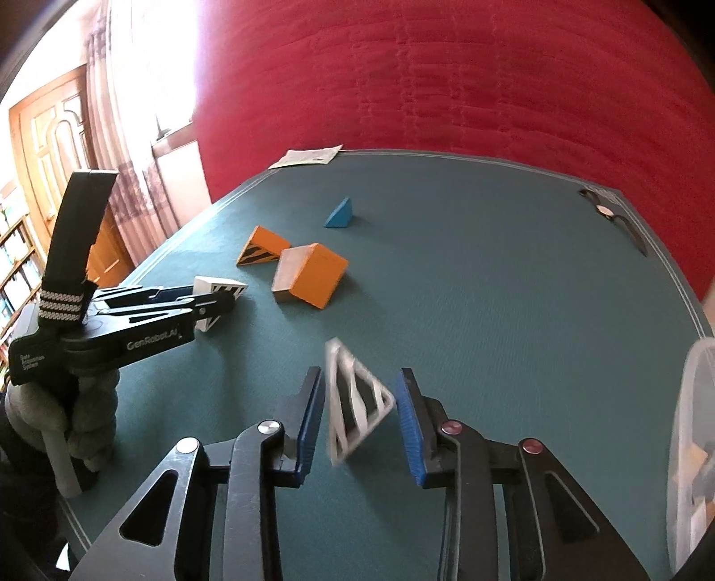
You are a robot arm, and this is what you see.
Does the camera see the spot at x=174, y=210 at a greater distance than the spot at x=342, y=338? Yes.
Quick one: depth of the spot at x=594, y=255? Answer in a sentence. The distance between the lens and the spot at x=594, y=255 is 21.6 centimetres.
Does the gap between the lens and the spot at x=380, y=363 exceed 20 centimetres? No.
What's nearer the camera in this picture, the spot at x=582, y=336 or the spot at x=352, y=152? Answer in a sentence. In the comparison between the spot at x=582, y=336 and the spot at x=352, y=152, the closer to the camera is the spot at x=582, y=336.
